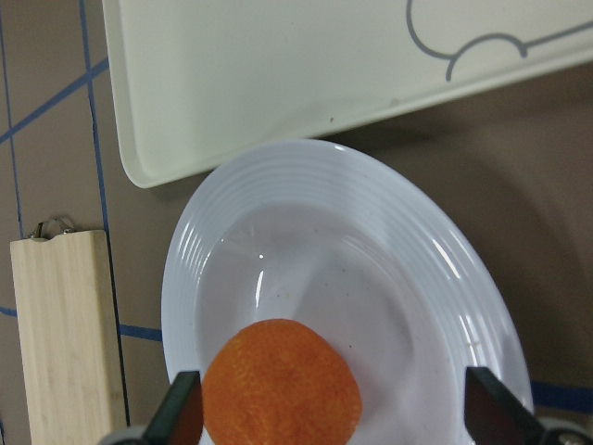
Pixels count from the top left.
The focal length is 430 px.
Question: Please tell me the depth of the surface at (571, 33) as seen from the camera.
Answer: 155 millimeters

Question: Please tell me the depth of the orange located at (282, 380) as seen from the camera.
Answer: 184 millimeters

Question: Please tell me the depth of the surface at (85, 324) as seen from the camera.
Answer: 414 millimeters

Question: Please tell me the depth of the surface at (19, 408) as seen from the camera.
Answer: 614 millimeters

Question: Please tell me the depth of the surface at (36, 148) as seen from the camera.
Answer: 502 millimeters

